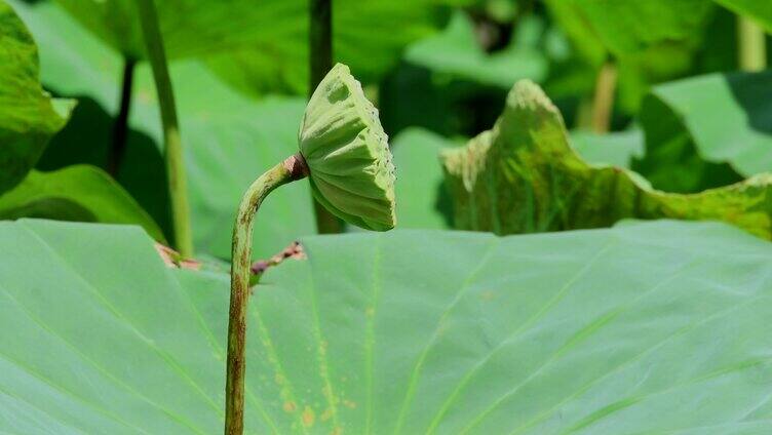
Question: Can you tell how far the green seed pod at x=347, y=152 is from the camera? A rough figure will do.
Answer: 3 feet

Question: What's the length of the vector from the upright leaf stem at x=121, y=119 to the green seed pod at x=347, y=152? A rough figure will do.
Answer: 2 feet

